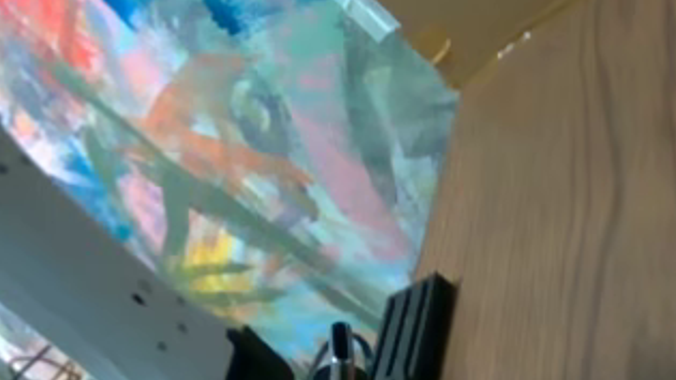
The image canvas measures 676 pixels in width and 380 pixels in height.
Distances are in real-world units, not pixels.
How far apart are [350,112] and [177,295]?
628mm

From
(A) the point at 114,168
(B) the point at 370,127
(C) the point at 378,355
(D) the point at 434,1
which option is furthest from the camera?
(A) the point at 114,168

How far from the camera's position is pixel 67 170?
1.218 metres

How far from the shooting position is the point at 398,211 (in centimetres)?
106.4

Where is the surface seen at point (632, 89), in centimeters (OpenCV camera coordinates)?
(22.9, -7.7, 55.8)

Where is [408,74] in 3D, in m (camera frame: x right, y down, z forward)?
(0.089, -0.145, 0.907)

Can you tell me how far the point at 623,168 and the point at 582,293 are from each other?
0.345ft

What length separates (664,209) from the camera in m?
0.438

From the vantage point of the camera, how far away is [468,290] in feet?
1.814

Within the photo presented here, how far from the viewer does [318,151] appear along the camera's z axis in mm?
1033

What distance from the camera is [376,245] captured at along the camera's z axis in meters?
1.124

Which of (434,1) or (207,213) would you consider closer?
(434,1)

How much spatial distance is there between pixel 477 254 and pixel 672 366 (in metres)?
0.234

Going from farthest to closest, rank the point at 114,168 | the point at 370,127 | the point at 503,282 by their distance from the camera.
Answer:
the point at 114,168 > the point at 370,127 > the point at 503,282

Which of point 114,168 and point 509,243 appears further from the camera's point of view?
point 114,168

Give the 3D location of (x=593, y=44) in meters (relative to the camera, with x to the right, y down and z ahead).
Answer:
(0.233, -0.132, 0.657)

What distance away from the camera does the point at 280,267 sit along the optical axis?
1234 millimetres

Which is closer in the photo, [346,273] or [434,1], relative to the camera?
[434,1]

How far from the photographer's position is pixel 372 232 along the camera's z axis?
1107 mm

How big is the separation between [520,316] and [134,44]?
0.719 meters

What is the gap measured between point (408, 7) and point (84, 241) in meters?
0.584

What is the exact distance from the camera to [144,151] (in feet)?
3.728

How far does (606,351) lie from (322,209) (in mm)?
736
